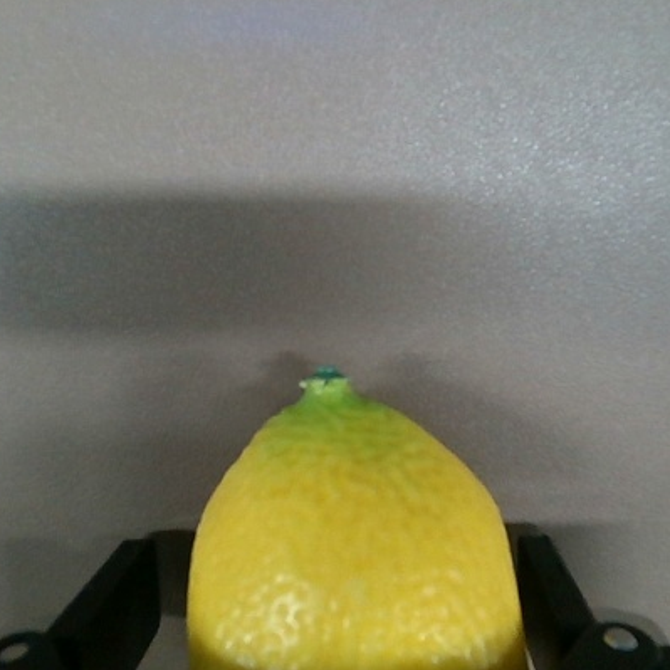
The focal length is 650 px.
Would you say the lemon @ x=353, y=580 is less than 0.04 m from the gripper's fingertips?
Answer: No.
